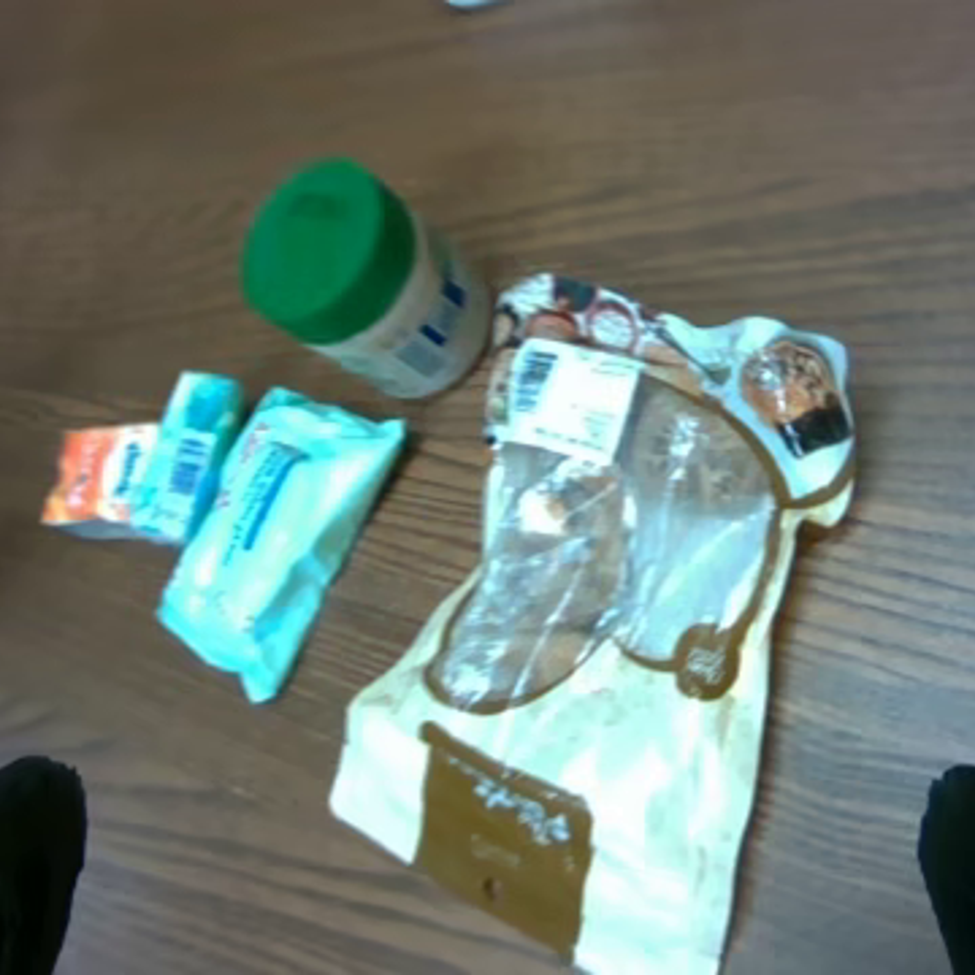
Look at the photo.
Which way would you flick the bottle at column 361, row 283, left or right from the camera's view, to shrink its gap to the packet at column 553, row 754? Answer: right
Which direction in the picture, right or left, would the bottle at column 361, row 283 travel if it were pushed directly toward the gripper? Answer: right
